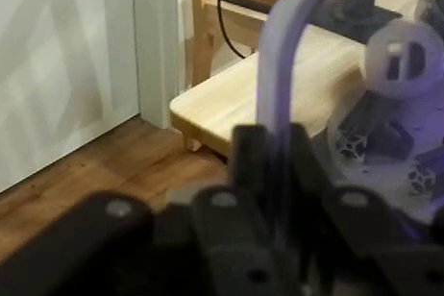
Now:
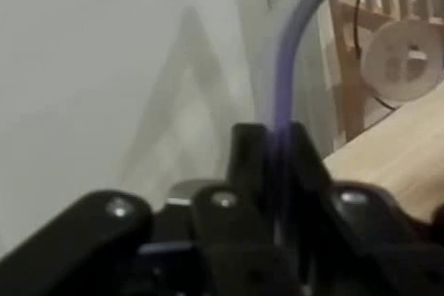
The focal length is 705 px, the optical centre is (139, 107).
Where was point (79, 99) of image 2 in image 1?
out of view
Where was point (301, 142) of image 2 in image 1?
on the gripper
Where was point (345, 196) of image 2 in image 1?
on the gripper
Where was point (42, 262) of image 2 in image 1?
on the gripper
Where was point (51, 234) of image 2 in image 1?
on the gripper
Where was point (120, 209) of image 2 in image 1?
on the gripper
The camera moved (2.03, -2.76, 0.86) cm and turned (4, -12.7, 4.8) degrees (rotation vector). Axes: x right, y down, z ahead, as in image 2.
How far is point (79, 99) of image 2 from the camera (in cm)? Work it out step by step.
Match in image 1: out of view, so can't triangulate
Depth ≈ 156.3 cm
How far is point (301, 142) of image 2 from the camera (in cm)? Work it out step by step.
Match in image 1: it moves with the camera, so can't triangulate
Depth ≈ 16.0 cm
